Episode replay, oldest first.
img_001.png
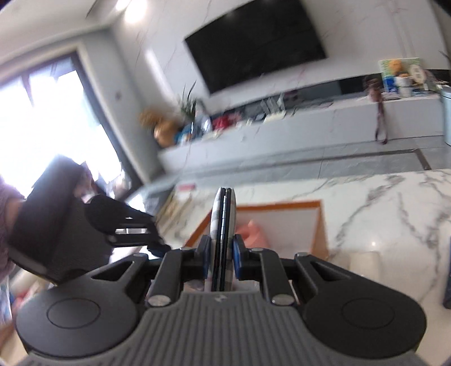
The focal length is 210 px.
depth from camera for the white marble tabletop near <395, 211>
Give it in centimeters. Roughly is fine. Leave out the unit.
32
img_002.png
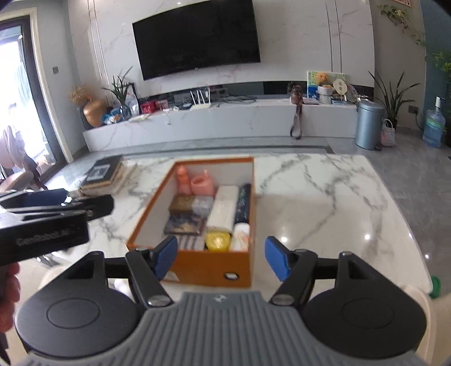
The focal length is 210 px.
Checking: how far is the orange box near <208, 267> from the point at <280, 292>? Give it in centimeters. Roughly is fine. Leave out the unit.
27
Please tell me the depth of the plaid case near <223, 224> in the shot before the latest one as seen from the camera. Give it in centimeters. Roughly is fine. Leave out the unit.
13
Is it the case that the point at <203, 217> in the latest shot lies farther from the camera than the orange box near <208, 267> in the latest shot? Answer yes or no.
yes
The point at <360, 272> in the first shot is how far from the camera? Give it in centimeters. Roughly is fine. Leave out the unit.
24
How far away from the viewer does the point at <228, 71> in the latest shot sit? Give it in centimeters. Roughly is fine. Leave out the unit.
176
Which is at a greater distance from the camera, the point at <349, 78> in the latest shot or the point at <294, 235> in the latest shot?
point at <349, 78> in the latest shot
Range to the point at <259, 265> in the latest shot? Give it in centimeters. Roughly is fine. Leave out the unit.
39
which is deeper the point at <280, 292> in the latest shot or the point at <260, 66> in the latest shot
point at <260, 66> in the latest shot
